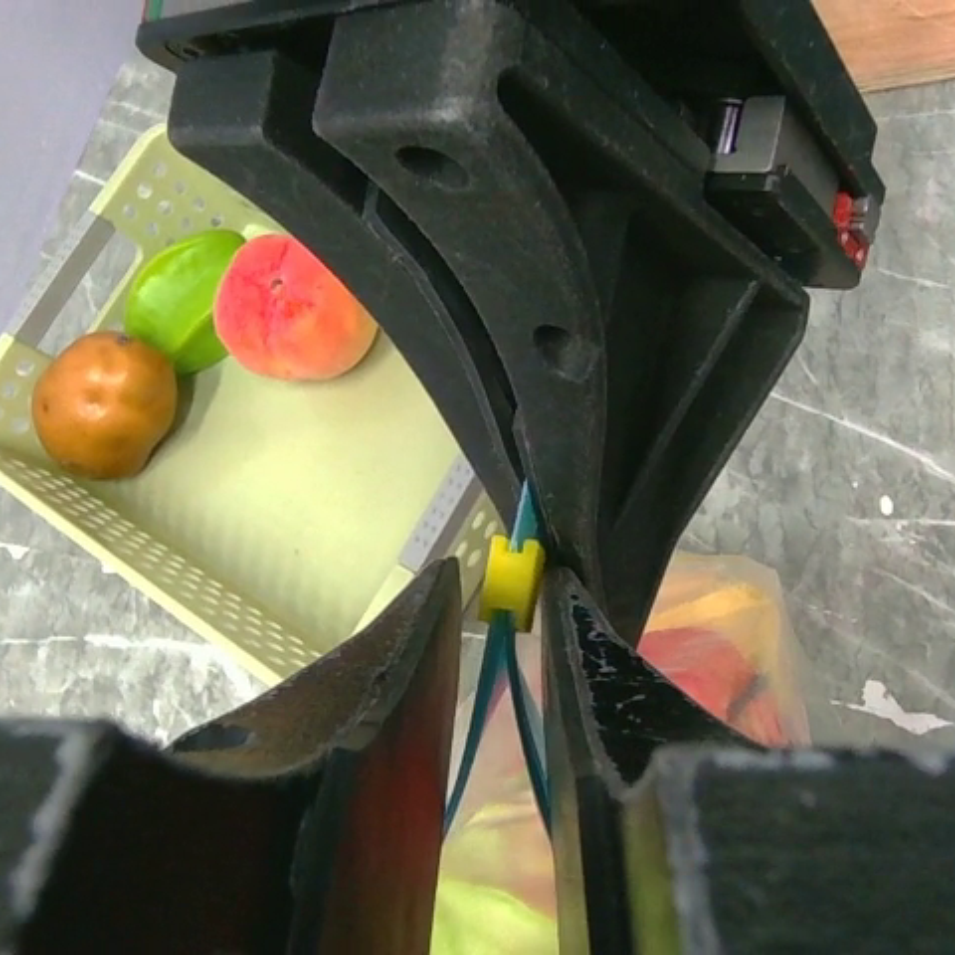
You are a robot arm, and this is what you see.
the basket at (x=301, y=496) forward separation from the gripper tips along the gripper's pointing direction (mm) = 200
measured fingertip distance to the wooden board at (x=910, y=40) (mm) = 404
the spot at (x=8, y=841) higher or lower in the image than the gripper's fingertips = lower
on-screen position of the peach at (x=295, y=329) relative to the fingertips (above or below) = above
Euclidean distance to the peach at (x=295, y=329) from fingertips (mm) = 303
